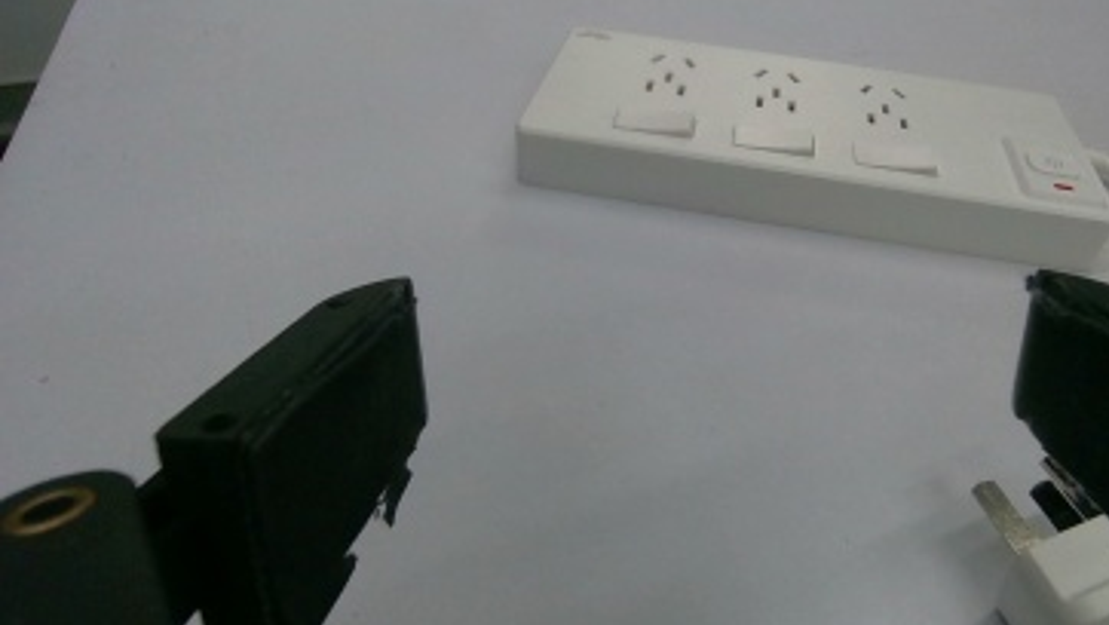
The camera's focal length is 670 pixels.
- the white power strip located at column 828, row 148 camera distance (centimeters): 24.4
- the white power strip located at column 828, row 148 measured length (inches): 8.3
